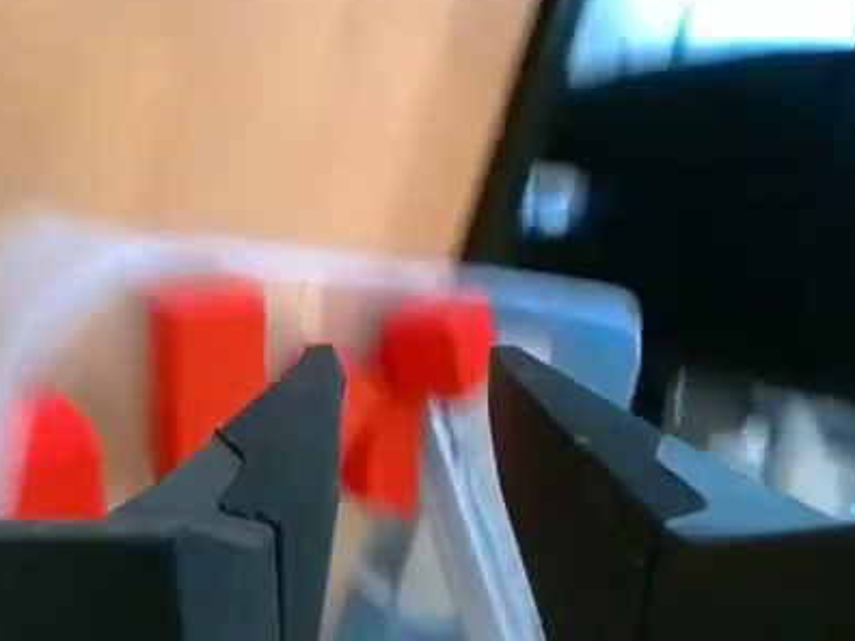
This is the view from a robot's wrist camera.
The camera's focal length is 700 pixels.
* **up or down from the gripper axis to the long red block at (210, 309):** Down.
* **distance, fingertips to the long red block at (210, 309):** 88mm.
